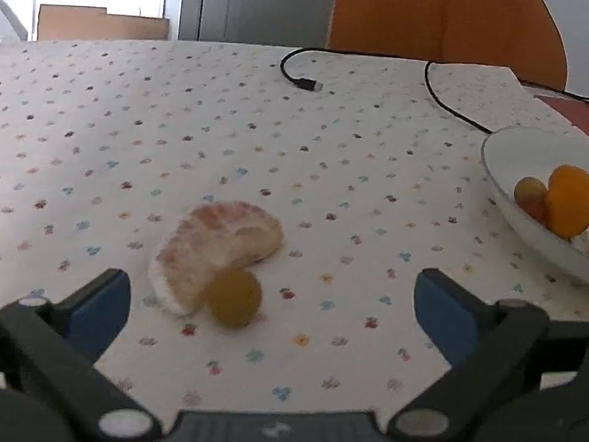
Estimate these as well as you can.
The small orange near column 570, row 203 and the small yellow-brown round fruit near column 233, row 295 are 9.6 in apart.
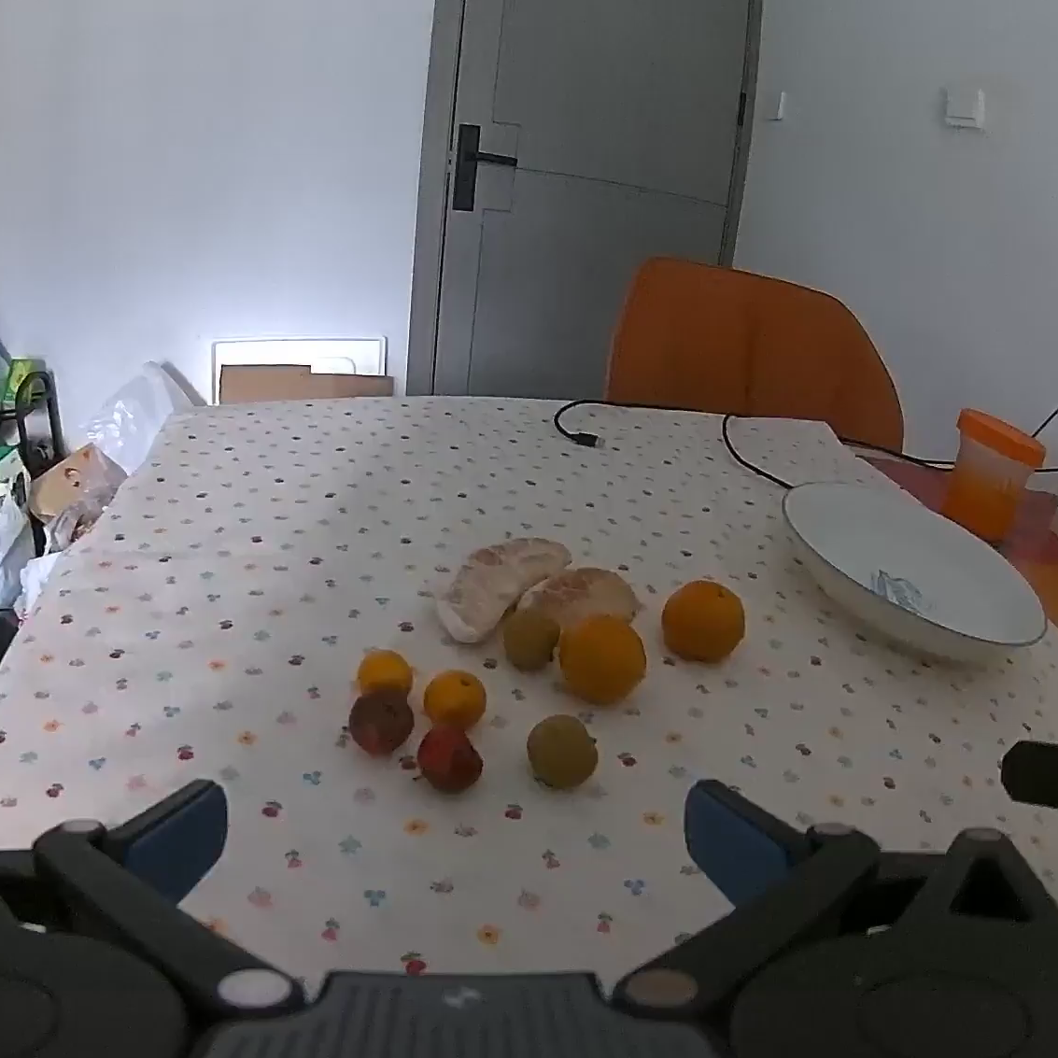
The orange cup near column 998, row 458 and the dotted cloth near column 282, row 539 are 25.0 in apart.
